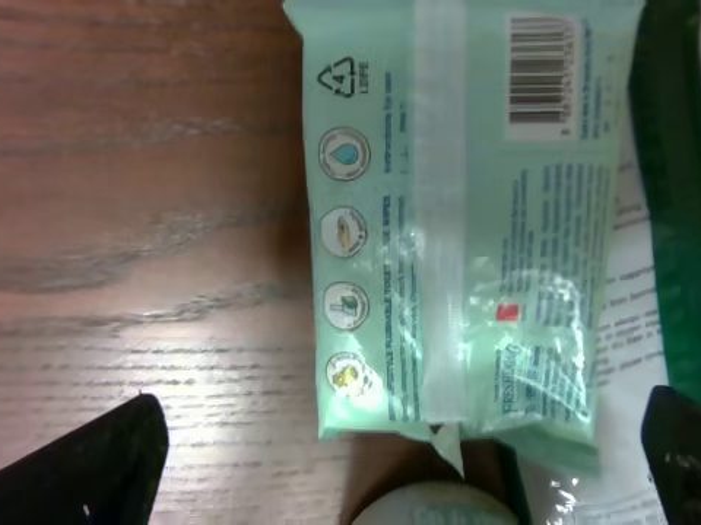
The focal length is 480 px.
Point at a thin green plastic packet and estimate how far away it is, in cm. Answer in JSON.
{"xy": [463, 92], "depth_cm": 10.6}
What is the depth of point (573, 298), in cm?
11.4
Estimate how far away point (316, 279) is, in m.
0.117
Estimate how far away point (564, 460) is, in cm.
13.8
